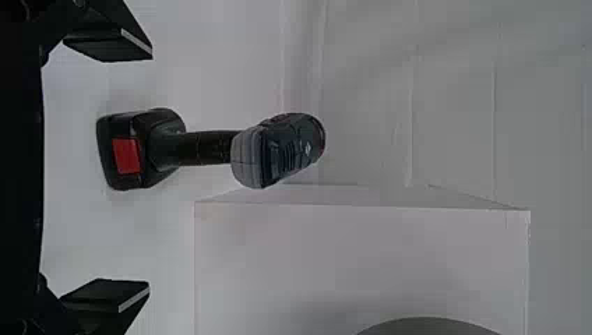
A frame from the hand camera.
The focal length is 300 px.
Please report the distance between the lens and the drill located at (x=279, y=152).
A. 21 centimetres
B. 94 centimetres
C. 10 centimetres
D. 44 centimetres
A
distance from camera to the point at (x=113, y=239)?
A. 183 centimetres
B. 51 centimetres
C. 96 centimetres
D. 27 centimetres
D
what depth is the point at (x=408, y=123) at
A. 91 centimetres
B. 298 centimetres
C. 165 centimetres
A
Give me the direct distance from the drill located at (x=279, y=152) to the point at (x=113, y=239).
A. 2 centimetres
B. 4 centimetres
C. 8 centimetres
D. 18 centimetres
D
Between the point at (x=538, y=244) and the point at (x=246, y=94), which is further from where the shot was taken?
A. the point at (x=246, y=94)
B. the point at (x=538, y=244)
B
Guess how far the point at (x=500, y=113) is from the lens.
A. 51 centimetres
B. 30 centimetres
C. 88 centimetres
C
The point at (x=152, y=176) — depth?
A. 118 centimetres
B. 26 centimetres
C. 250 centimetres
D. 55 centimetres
B
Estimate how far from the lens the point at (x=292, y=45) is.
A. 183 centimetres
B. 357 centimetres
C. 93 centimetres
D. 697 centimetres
C
